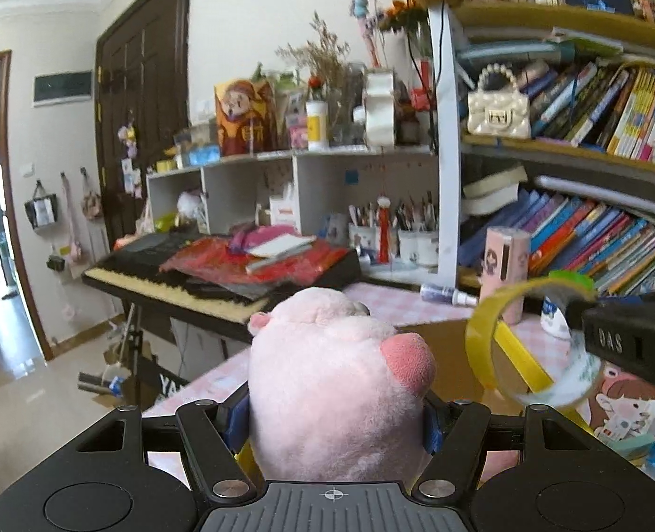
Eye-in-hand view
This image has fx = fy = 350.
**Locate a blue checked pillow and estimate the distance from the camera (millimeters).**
I don't see a blue checked pillow.

